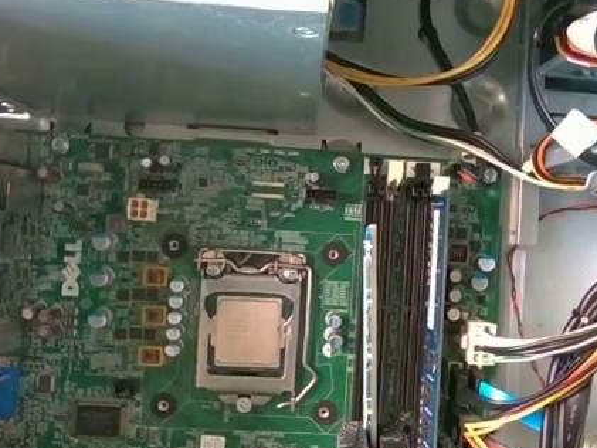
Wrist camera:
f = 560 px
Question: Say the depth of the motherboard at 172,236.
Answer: 27.0cm

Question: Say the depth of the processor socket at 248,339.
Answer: 26.2cm

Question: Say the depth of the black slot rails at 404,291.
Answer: 26.3cm

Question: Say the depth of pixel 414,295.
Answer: 26.3cm

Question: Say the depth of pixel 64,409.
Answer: 26.7cm

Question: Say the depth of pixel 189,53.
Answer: 16.8cm

